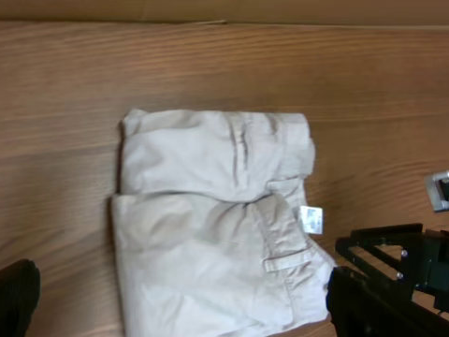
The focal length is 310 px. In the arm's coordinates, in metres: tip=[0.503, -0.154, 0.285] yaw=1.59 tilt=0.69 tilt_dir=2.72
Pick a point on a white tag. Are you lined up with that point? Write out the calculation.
White tag: pixel (311, 213)
Going straight down, the gripper lands at: (103, 233)
Error right in the image ≈ 0.302 m
Error up in the image ≈ 0.028 m
Image right, in the arm's axes = (cos(yaw), sin(yaw)) = (cos(1.59), sin(1.59)) = (-0.019, 1.000)
Image up, in the arm's axes = (-sin(yaw), cos(yaw)) = (-1.000, -0.019)
Move = error right * image right + error up * image up = 0.302 * (-0.019, 1.000) + 0.028 * (-1.000, -0.019) = (-0.034, 0.301) m
Goal = tip + move = (0.503, -0.154) + (-0.034, 0.301) = (0.469, 0.147) m
Length of the move = sqrt((-0.034)^2 + 0.301^2) = 0.303 m
Lined up (within 0.02 m)? 0.303 >= 0.02, so no
